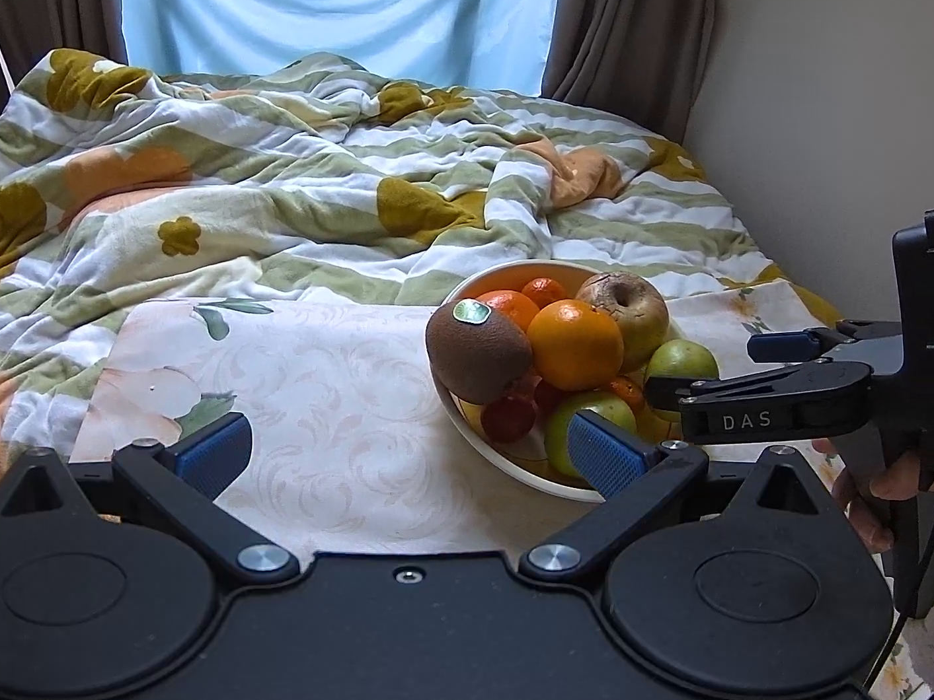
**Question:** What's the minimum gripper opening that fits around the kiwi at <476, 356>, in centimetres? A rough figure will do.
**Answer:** about 6 centimetres

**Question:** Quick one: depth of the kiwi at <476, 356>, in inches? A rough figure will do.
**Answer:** about 10 inches

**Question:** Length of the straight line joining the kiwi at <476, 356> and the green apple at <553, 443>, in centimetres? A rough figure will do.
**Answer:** about 7 centimetres

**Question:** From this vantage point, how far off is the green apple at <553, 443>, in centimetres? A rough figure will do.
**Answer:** about 26 centimetres

